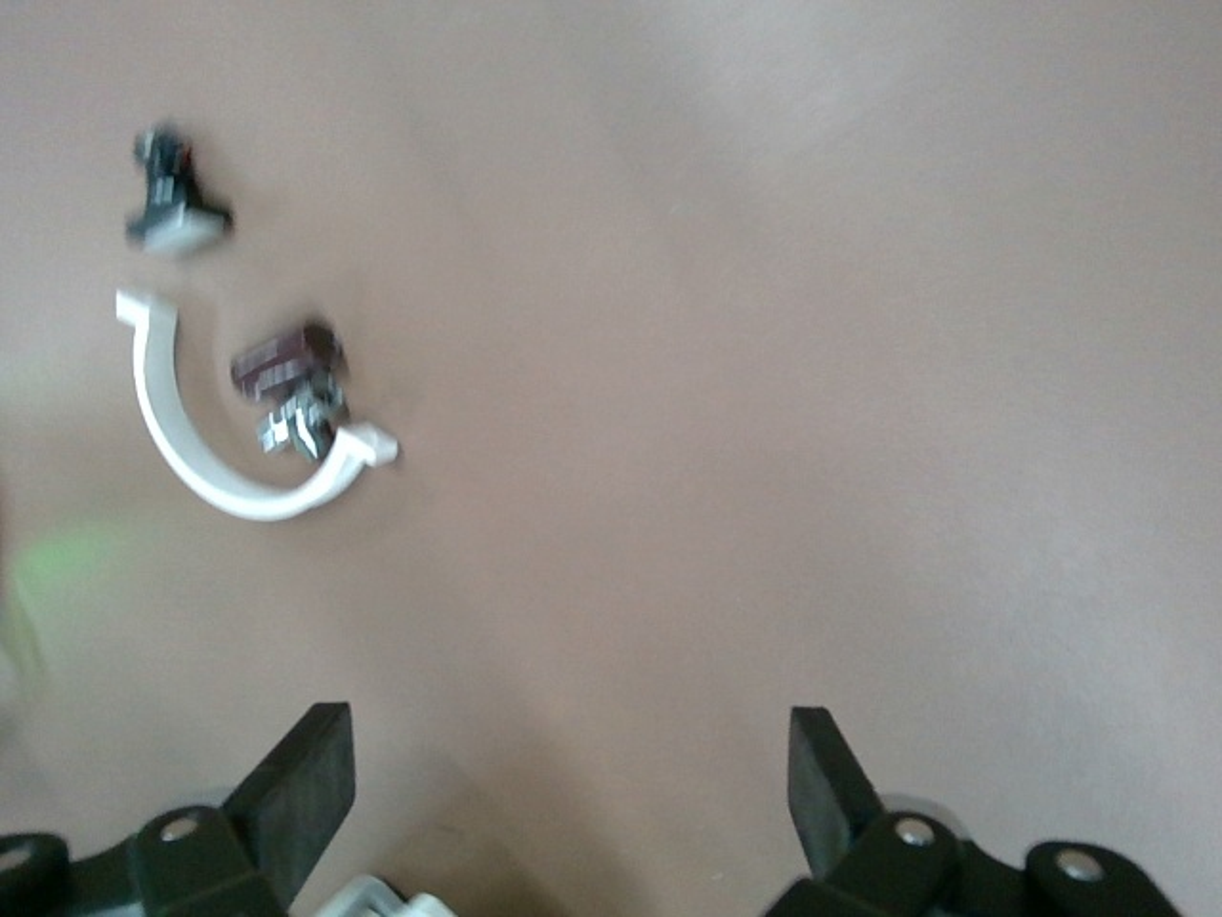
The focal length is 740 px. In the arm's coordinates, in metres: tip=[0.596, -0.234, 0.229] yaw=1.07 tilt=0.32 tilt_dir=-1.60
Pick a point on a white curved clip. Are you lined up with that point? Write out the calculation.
White curved clip: at (193, 461)
Spot straight below the gripper: (726, 484)
Gap right in the image ≈ -0.340 m
Gap up in the image ≈ -0.003 m
Image right, in the arm's axes = (cos(yaw), sin(yaw)) = (cos(1.07), sin(1.07)) = (0.480, 0.877)
Image up, in the arm's axes = (-sin(yaw), cos(yaw)) = (-0.877, 0.480)
Move = gap right * image right + gap up * image up = -0.340 * (0.480, 0.877) + (-0.003) * (-0.877, 0.480) = (-0.161, -0.300) m
Goal = tip + move = (0.596, -0.234) + (-0.161, -0.300) = (0.435, -0.534) m
Distance to move = sqrt((-0.161)^2 + (-0.300)^2) = 0.340 m
Lined up (within 0.02 m)? 0.340 >= 0.02, so no
